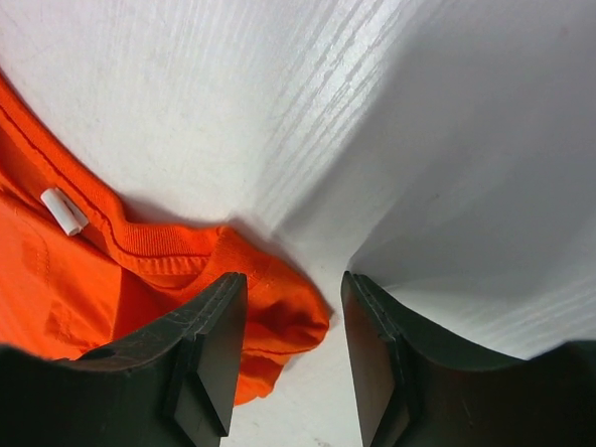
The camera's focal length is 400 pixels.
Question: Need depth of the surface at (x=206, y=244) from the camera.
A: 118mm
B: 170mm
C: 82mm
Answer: B

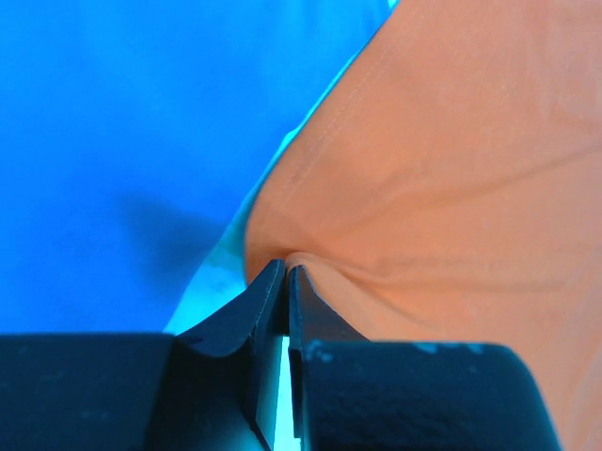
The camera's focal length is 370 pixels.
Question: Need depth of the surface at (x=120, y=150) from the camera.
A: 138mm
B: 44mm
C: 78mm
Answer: A

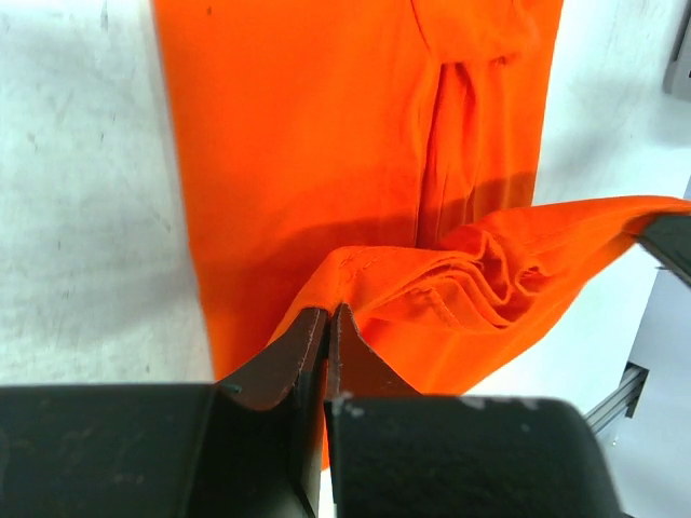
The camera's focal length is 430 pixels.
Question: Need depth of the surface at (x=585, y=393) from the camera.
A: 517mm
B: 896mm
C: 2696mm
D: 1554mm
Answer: A

